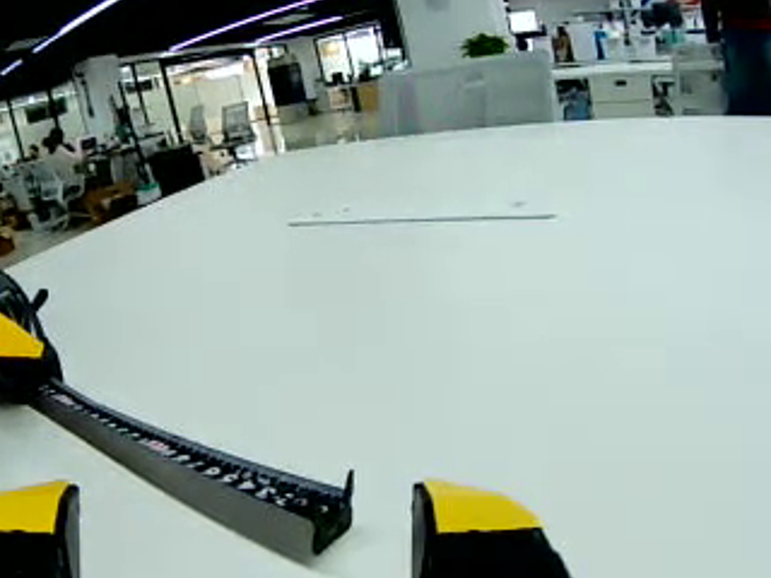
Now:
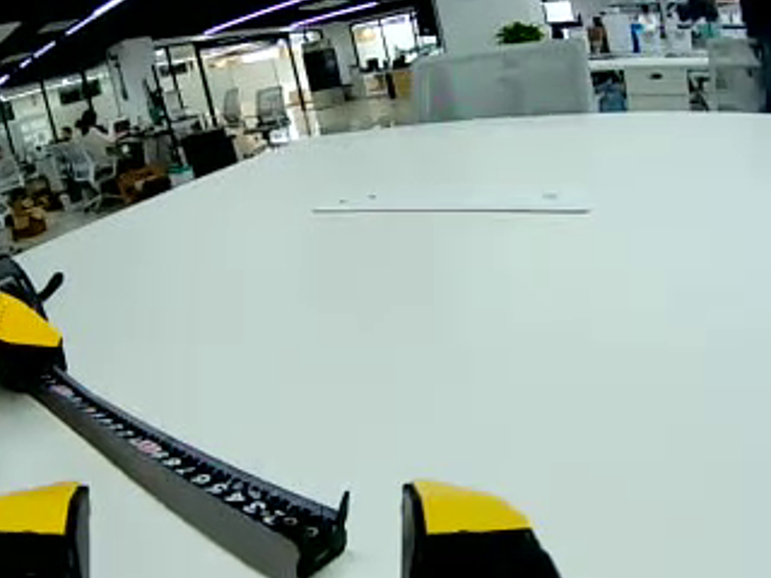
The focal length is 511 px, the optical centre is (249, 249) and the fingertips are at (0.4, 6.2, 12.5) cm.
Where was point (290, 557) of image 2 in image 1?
[304, 533]
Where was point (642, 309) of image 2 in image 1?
[613, 303]
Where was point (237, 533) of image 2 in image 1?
[249, 516]
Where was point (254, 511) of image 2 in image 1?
[265, 496]
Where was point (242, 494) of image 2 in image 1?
[252, 482]
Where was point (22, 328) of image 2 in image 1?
[4, 341]
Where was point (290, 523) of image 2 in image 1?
[300, 504]
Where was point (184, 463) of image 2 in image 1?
[193, 458]
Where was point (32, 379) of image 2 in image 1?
[30, 390]
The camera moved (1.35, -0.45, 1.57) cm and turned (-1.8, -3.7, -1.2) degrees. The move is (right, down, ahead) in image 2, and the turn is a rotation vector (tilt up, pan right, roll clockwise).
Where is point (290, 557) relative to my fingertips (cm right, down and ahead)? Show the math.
Match in image 1: (304, 533)
Lens distortion: large, but it has little effect on this depth
With the camera's turn undone = (304, 533) rotated by (1.8, 3.7, 1.2) degrees = (331, 516)
Shift in x = 331 - 290 = 41 px
Pixels from centre = 331 - 249 = 82 px
Depth = (focal length * move right - pixels from centre * move ahead) / shift = (511 * 1.35 - 82 * 1.57) / 41 = (689.85 - 128.74) / 41 = 561.11 / 41 = 13.7 cm
Right of the camera ≈ 1.2 cm
Down from the camera ≈ 9.5 cm
Offset = (right, down, depth) - fingertips = (1.2, 9.5, 13.7) - (0.4, 6.2, 12.5) = (0.8, 3.3, 1.2) cm
Between the fingers? no
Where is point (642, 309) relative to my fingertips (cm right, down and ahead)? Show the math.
Match in image 1: (613, 303)
Lens distortion: too large to triangulate
Estimated depth ≈ 21.6 cm
Right of the camera ≈ 21.3 cm
Down from the camera ≈ 3.3 cm
Offset = (right, down, depth) - fingertips = (21.3, 3.3, 21.6) - (0.4, 6.2, 12.5) = (20.9, -2.9, 9.1) cm
Between the fingers? no
